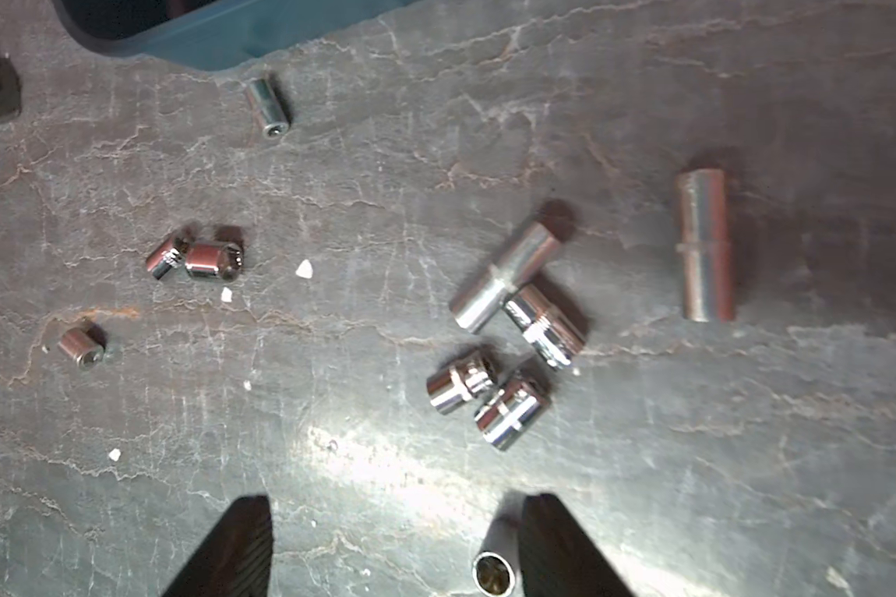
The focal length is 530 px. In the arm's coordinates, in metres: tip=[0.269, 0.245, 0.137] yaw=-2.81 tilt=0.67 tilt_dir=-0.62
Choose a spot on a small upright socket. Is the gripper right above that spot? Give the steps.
Small upright socket: pixel (495, 572)
Where the gripper would land: (514, 395)
Gap right in the picture ≈ -0.007 m
Gap up in the picture ≈ -0.061 m
Picture right, in the arm's axes = (cos(yaw), sin(yaw)) = (cos(-2.81), sin(-2.81)) = (-0.946, -0.326)
Picture up, in the arm's axes = (-sin(yaw), cos(yaw)) = (0.326, -0.946)
Move = gap right × picture right + gap up × picture up = -0.007 × (-0.946, -0.326) + (-0.061) × (0.326, -0.946) = (-0.013, 0.060) m
Goal = tip + move = (0.269, 0.245) + (-0.013, 0.060) = (0.256, 0.305) m
Length of the move = √((-0.013)² + 0.060²) = 0.061 m
Lined up (within 0.02 m)? 0.061 ≥ 0.02, so no
